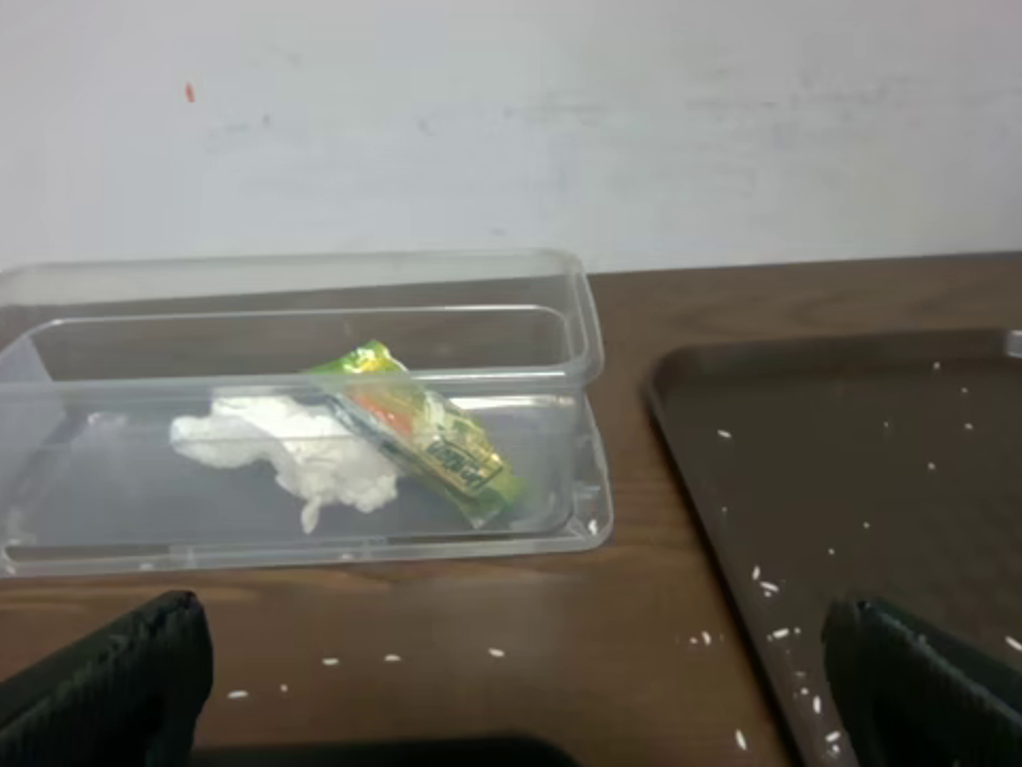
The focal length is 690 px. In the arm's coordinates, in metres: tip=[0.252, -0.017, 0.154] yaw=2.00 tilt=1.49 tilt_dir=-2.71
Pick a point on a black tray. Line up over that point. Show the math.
Black tray: at (969, 459)
Going straight down, the gripper lands: below the picture
Gap right in the picture: about 0.248 m
Gap up in the picture: about 0.239 m
Picture right, in the arm's axes = (cos(yaw), sin(yaw)) = (cos(2.00), sin(2.00)) = (-0.416, 0.909)
Picture up, in the arm's axes = (-sin(yaw), cos(yaw)) = (-0.909, -0.416)
Move = gap right * picture right + gap up * picture up = 0.248 * (-0.416, 0.909) + 0.239 * (-0.909, -0.416) = (-0.320, 0.126) m
Goal = tip + move = (0.252, -0.017) + (-0.320, 0.126) = (-0.068, 0.109) m
Length of the move = sqrt((-0.320)^2 + 0.126^2) = 0.344 m
Lined up before the move (within 0.02 m)? 0.344 >= 0.02, so no
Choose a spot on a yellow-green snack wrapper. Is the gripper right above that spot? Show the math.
Yellow-green snack wrapper: at (431, 433)
Going straight down, the gripper lands: below the picture
Gap right in the picture: about -0.038 m
Gap up in the picture: about 0.180 m
Picture right, in the arm's axes = (cos(yaw), sin(yaw)) = (cos(2.00), sin(2.00)) = (-0.416, 0.909)
Picture up, in the arm's axes = (-sin(yaw), cos(yaw)) = (-0.909, -0.416)
Move = gap right * picture right + gap up * picture up = -0.038 * (-0.416, 0.909) + 0.180 * (-0.909, -0.416) = (-0.148, -0.109) m
Goal = tip + move = (0.252, -0.017) + (-0.148, -0.109) = (0.104, -0.126) m
Length of the move = sqrt((-0.148)^2 + (-0.109)^2) = 0.184 m
Lined up (within 0.02 m)? 0.184 >= 0.02, so no
